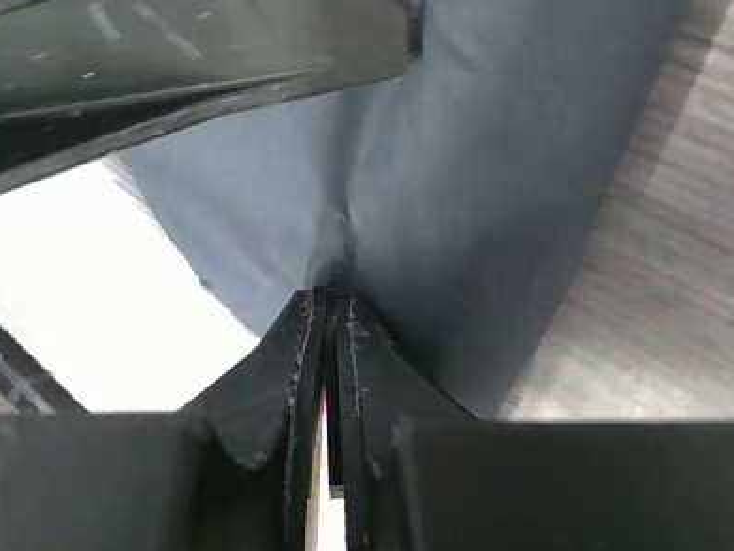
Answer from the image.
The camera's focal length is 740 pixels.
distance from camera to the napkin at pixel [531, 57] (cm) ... 9.8
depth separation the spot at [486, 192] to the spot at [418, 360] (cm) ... 2.4
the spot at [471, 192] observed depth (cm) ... 11.5
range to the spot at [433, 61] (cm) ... 10.7
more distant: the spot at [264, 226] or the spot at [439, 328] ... spot at [264, 226]
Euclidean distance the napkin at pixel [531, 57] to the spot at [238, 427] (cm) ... 6.1
